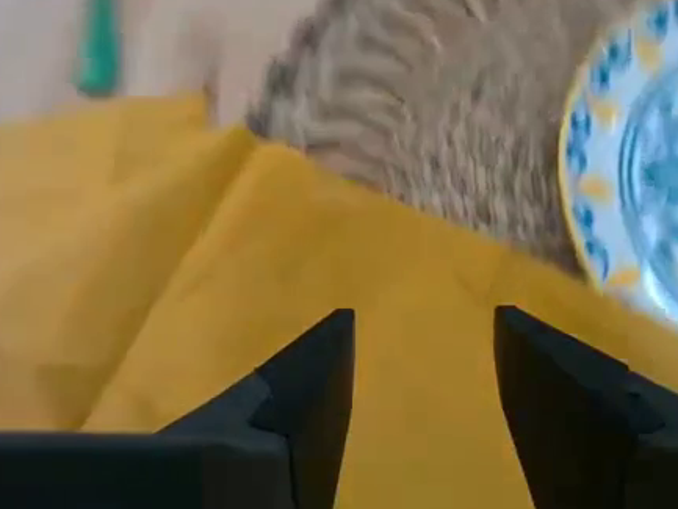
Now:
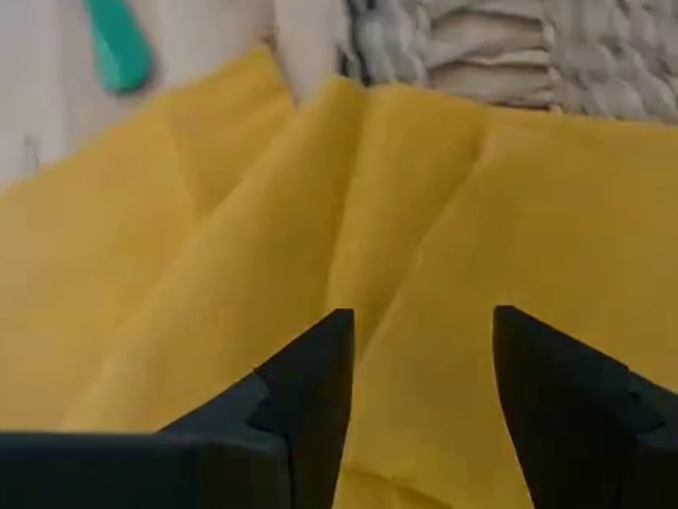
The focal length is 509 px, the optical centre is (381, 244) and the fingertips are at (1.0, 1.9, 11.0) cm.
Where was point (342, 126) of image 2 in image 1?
[229, 159]
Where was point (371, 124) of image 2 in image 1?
[252, 165]
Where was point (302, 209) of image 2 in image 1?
[182, 209]
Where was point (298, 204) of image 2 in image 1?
[180, 205]
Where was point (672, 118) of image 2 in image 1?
[458, 220]
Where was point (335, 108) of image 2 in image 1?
[230, 147]
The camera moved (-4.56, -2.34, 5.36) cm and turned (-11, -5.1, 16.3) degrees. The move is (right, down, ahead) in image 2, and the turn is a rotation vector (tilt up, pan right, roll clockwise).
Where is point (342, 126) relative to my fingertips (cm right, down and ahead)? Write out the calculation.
Match in image 1: (229, 159)
Lens distortion: small
Without the rotation = (229, 159) rotated by (11, 5.1, -16.3) degrees = (239, 100)
Disparity in x = 239 - 342 = -103 px
Pixels from centre = 239 - 381 = -142 px
Depth = (focal length · move right - pixels from centre · move ahead) / disparity = (509 · (-4.56) - (-142) · 5.36) / (-103) = (-2321.04 - (-761.12)) / (-103) = -1559.92 / (-103) = 15.1 cm
Right of the camera = (x - centre x) · depth / focal length = (342 - 381) · 15.1 / 509 = -1.2 cm
Down from the camera = (y - centre y) · depth / focal length = (126 - 244) · 15.1 / 509 = -3.5 cm
From the fingertips = (right, down, depth) - fingertips = (-1.2, -3.5, 15.1) - (1.0, 1.9, 11.0) = (-2.2, -5.4, 4.1) cm
Between the fingers? no
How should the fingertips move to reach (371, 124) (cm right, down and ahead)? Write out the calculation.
Match in image 1: (252, 165)
Lens distortion: small
Without the rotation = (252, 165) rotated by (11, 5.1, -16.3) degrees = (263, 99)
Disparity in x = 263 - 371 = -108 px
Pixels from centre = 263 - 381 = -118 px
Depth = (focal length · move right - pixels from centre · move ahead) / disparity = (509 · (-4.56) - (-118) · 5.36) / (-108) = (-2321.04 - (-632.48)) / (-108) = -1688.56 / (-108) = 15.6 cm
Right of the camera = (x - centre x) · depth / focal length = (371 - 381) · 15.6 / 509 = -0.3 cm
Down from the camera = (y - centre y) · depth / focal length = (124 - 244) · 15.6 / 509 = -3.7 cm
From the fingertips = (right, down, depth) - fingertips = (-0.3, -3.7, 15.6) - (1.0, 1.9, 11.0) = (-1.3, -5.6, 4.6) cm
Between the fingers? no
